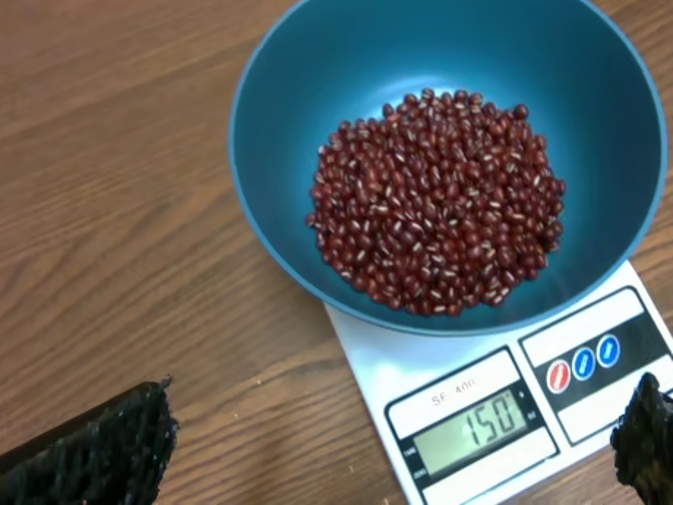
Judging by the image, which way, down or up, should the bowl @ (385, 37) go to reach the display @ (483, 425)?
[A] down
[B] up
A
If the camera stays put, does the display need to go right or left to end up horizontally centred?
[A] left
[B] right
A
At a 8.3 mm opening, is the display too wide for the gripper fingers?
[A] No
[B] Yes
B
